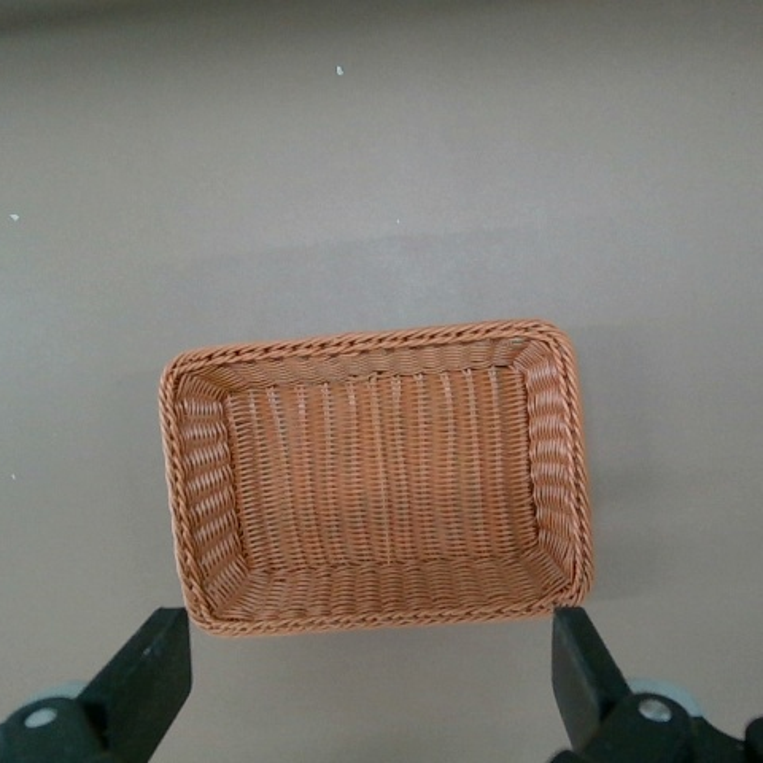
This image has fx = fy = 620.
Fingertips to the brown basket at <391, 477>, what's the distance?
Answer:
The brown basket at <391, 477> lies roughly 38.4 centimetres from the fingertips.
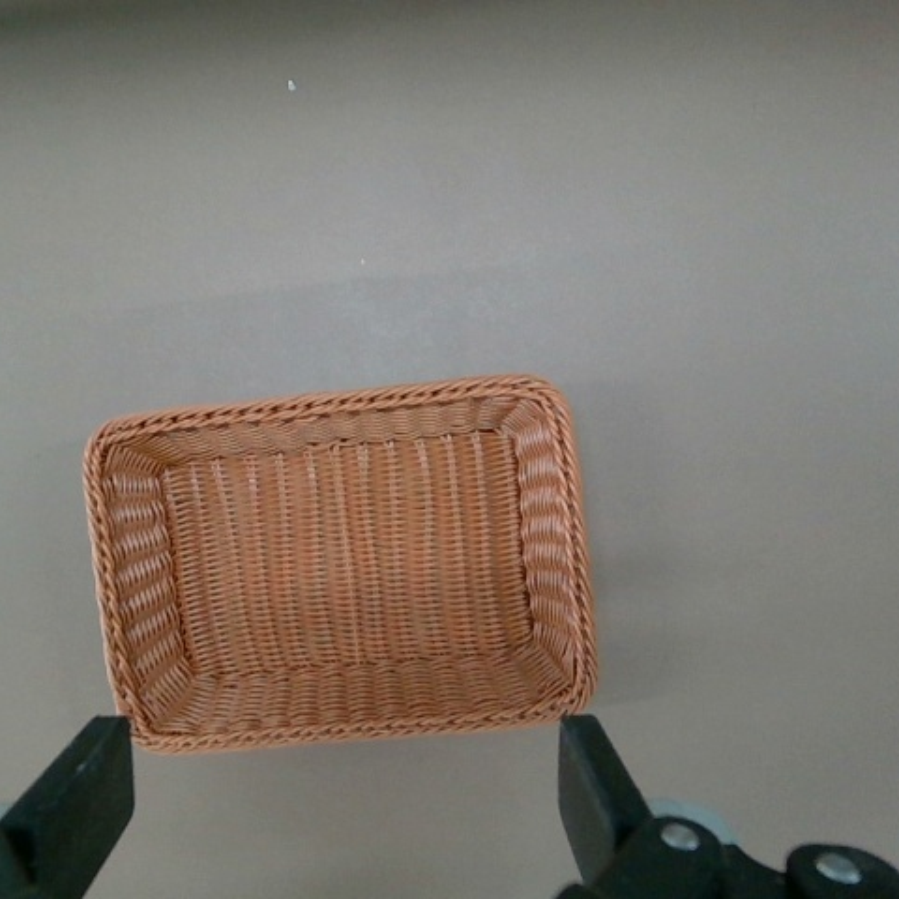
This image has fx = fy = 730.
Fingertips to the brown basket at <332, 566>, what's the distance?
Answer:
The brown basket at <332, 566> lies roughly 38.7 centimetres from the fingertips.
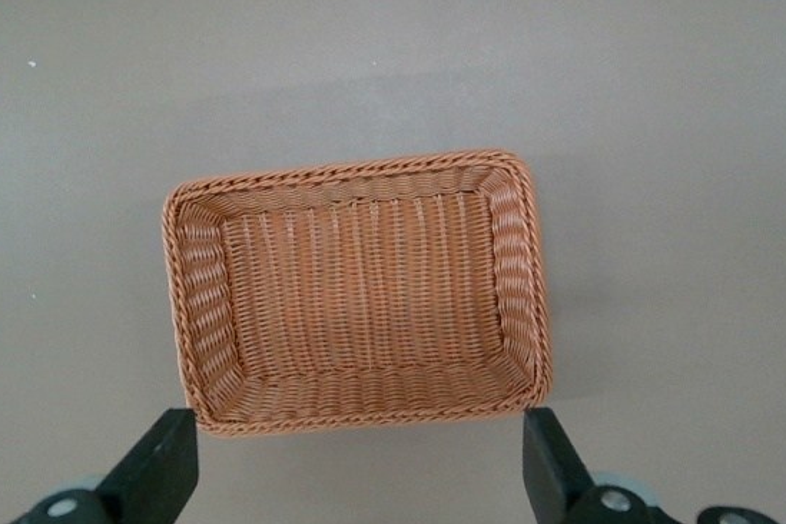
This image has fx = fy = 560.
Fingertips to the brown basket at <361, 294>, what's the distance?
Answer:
The brown basket at <361, 294> lies roughly 38.9 centimetres from the fingertips.
